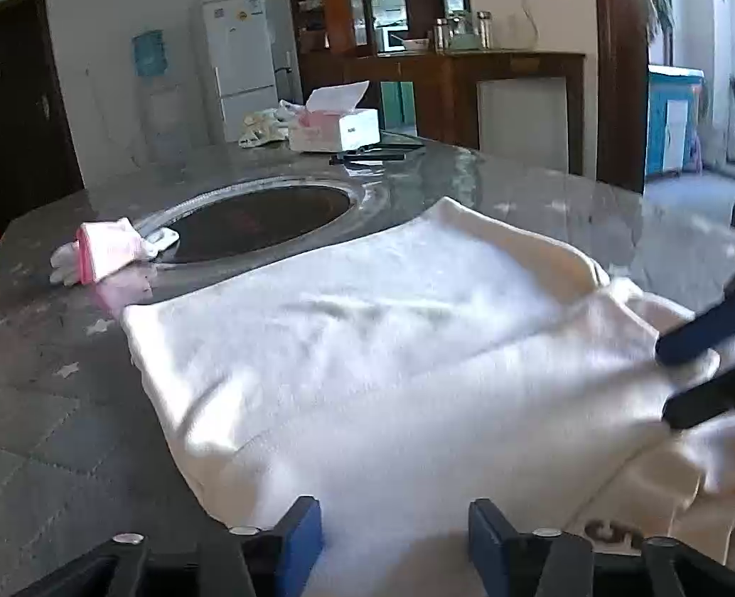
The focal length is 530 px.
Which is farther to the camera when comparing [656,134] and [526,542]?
[656,134]

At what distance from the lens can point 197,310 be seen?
342 mm

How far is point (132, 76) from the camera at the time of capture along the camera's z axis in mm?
3735

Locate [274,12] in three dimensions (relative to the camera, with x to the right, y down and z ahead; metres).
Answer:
(-0.810, -2.475, 4.010)

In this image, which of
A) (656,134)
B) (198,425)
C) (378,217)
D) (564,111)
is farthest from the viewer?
(656,134)

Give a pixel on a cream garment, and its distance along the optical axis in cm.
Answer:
(392, 365), 25.9 cm

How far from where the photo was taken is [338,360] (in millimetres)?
268

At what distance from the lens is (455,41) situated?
2.238m

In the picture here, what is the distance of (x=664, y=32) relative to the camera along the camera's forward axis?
289.7cm

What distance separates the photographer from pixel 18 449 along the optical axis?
24.4 centimetres

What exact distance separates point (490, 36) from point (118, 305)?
241.8 centimetres

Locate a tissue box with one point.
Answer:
[335, 124]

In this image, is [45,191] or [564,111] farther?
[45,191]

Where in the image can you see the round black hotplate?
(257, 216)

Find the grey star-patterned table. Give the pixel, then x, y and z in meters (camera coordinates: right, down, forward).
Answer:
(23, 452), at (-0.195, 0.077, 0.242)

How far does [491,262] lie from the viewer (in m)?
0.356

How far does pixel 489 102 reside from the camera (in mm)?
2640

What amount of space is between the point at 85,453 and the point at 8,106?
4501mm

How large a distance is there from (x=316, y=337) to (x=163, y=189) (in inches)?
23.01

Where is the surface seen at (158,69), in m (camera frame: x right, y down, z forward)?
(-1.682, -1.909, 3.779)

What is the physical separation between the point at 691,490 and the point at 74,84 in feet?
15.100
